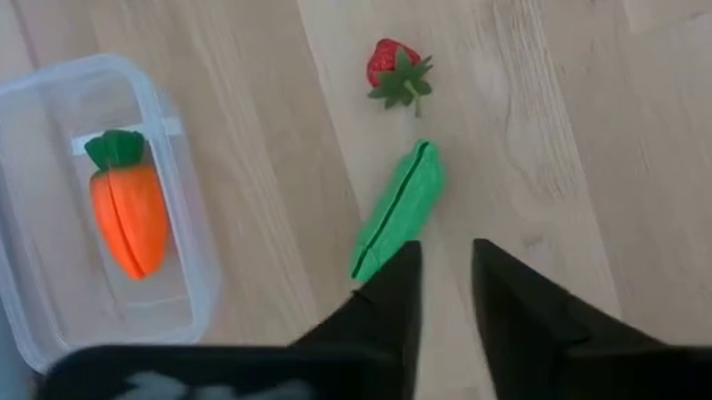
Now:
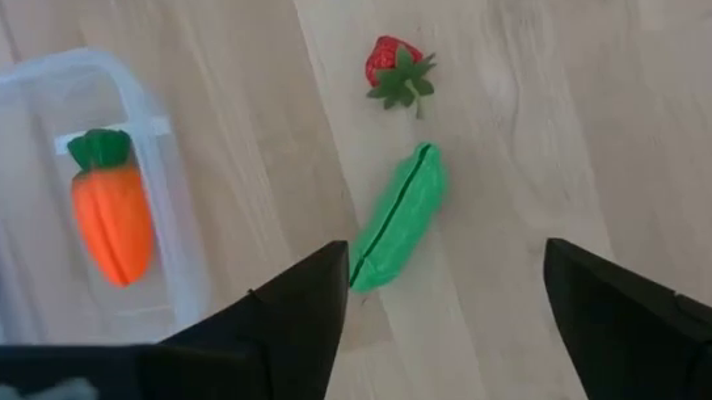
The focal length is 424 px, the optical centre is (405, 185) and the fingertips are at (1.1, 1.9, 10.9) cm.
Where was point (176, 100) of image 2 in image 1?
[187, 101]
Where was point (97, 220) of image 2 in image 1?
[115, 217]
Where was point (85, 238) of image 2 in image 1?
[103, 234]
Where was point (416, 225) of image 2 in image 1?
[415, 219]
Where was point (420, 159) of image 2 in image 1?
[418, 156]
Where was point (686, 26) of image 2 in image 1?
[669, 28]
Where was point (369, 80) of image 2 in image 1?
[370, 82]
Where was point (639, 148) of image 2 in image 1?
[628, 147]
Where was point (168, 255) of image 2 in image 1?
[183, 248]
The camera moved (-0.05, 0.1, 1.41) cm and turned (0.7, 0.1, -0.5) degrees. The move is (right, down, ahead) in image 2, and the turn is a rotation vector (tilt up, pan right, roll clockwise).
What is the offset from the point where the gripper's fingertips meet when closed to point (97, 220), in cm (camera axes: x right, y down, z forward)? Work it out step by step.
Same point in image 1: (115, 217)
Lens distortion: small
Corrected for the turn = (115, 217) rotated by (-0.7, -0.1, 0.5) degrees = (113, 220)
Disparity in x = 113 - 97 = 16 px
Pixels from centre = 113 - 405 = -292 px
Depth = (focal length · move right - pixels from centre · move ahead) / disparity = (424 · (-0.05) - (-292) · 1.41) / 16 = (-21.2 - (-411.72)) / 16 = 390.52 / 16 = 24.4 cm
Right of the camera ≈ -18.0 cm
Down from the camera ≈ 2.1 cm
From the fingertips = (right, down, depth) - fingertips = (-18.0, 2.1, 24.4) - (1.1, 1.9, 10.9) = (-19.1, 0.2, 13.5) cm
Would closing now pinch that exact spot? no
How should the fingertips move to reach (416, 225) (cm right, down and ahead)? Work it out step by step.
Same point in image 1: (415, 219)
Lens distortion: small
Corrected for the turn = (415, 219) rotated by (-0.7, -0.1, 0.5) degrees = (414, 224)
Disparity in x = 414 - 416 = -2 px, too small to triangulate
Depth by eye ≈ 23.9 cm
Right of the camera = (x - centre x) · depth / focal length = (416 - 405) · 23.9 / 424 = 0.6 cm
Down from the camera = (y - centre y) · depth / focal length = (225 - 185) · 23.9 / 424 = 2.3 cm
From the fingertips = (right, down, depth) - fingertips = (0.6, 2.3, 23.9) - (1.1, 1.9, 10.9) = (-0.5, 0.4, 13.0) cm
Would closing now pinch that exact spot? no
